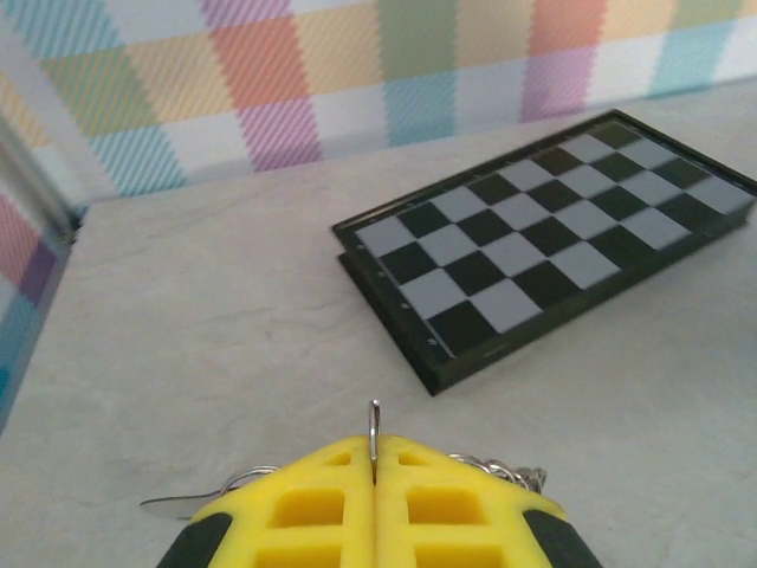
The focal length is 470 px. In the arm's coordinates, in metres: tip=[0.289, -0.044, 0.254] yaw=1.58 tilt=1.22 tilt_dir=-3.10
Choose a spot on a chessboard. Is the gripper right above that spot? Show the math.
Chessboard: pixel (492, 255)
Spot straight below the gripper: below the image
Gap right in the image ≈ 0.087 m
Gap up in the image ≈ 0.251 m
Image right, in the arm's axes = (cos(yaw), sin(yaw)) = (cos(1.58), sin(1.58)) = (-0.009, 1.000)
Image up, in the arm's axes = (-sin(yaw), cos(yaw)) = (-1.000, -0.009)
Move = gap right × image right + gap up × image up = 0.087 × (-0.009, 1.000) + 0.251 × (-1.000, -0.009) = (-0.252, 0.085) m
New position = tip + move = (0.289, -0.044) + (-0.252, 0.085) = (0.037, 0.041) m
Length of the move = √((-0.252)² + 0.085²) = 0.266 m
Lined up (within 0.02 m)? 0.266 ≥ 0.02, so no
